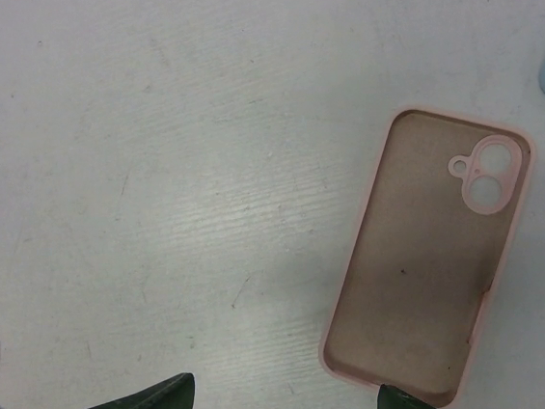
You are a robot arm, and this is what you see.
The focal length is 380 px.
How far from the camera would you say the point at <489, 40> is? roughly 0.174 metres
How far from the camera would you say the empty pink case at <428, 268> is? roughly 0.194 metres
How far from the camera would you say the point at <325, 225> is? roughly 0.203 metres
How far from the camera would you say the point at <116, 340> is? roughly 0.242 metres
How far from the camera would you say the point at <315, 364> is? roughly 0.216 metres
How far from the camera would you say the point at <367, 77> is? roughly 0.188 metres
